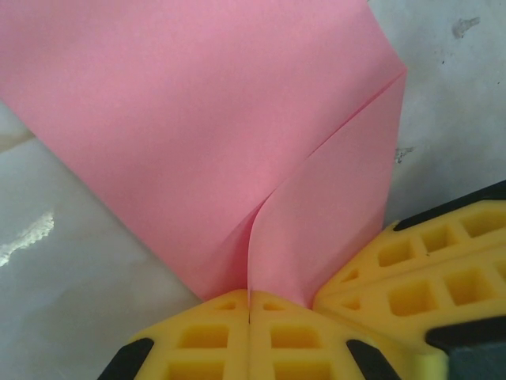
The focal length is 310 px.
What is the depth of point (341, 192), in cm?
9.9
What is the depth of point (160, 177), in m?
0.080
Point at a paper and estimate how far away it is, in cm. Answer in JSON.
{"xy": [201, 115], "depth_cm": 8.2}
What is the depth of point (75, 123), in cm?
7.2
